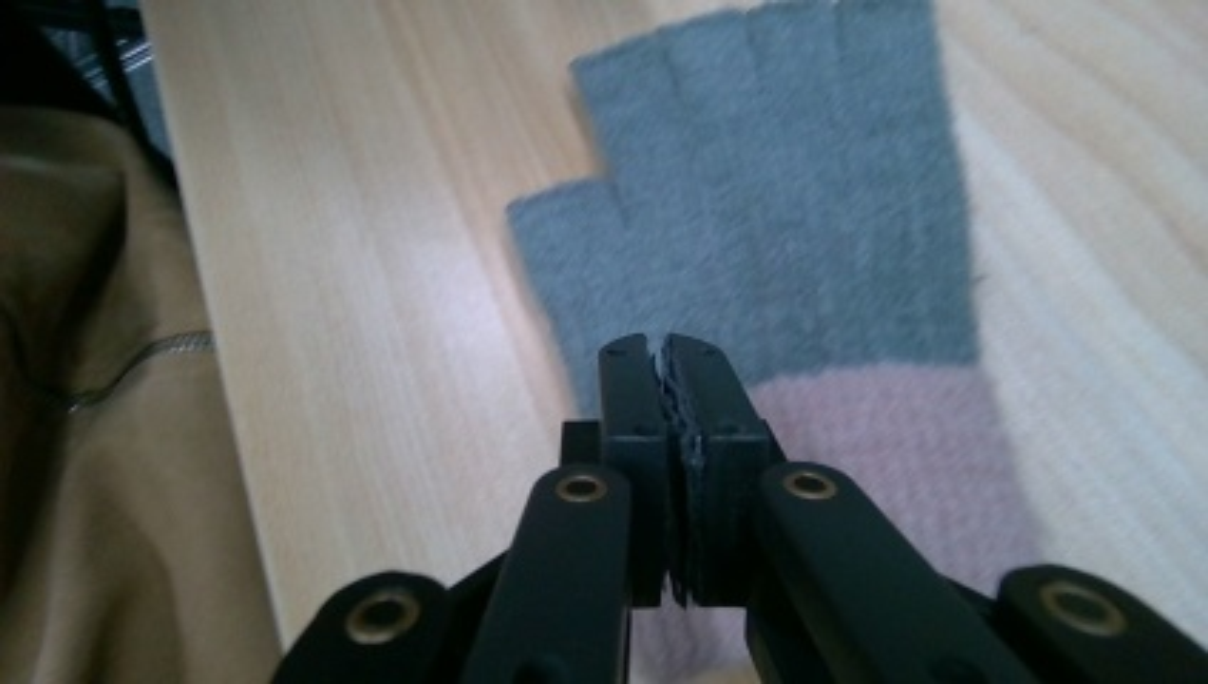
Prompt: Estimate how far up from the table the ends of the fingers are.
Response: The tips are 0.036 m up.

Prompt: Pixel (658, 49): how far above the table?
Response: Its height is 0.000 m.

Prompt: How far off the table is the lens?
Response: It's 0.146 m up.

